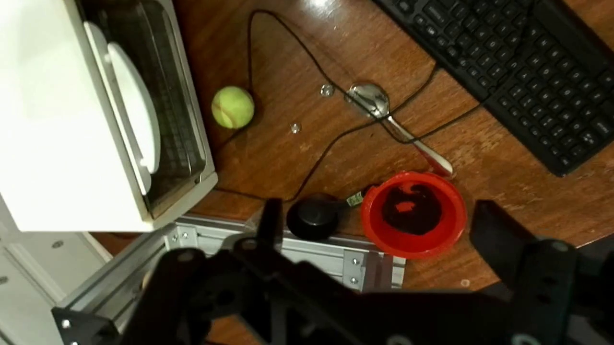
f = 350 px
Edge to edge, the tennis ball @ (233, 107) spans 62 millimeters.
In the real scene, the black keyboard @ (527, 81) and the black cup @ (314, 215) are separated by 365 millimeters, point to point.
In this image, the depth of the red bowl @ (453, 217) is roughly 514 millimeters.
